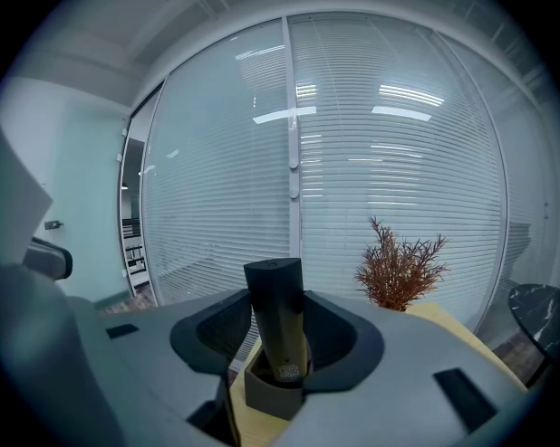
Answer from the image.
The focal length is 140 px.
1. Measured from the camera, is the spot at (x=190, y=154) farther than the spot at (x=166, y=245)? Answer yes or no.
no
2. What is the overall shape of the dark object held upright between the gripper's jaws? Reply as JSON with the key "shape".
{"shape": "elongated box"}
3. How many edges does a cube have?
12 edges
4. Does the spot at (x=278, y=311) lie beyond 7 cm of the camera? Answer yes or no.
yes
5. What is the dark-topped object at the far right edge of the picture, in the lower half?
A table with a dark, speckled top
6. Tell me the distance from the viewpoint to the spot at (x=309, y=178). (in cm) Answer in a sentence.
Its depth is about 42.1 cm.
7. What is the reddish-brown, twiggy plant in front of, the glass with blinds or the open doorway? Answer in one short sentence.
The plant is in front of the glass with blinds.
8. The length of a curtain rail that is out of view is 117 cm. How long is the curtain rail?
117 cm
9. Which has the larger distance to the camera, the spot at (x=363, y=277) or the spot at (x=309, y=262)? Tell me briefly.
Probably the spot at (x=309, y=262).
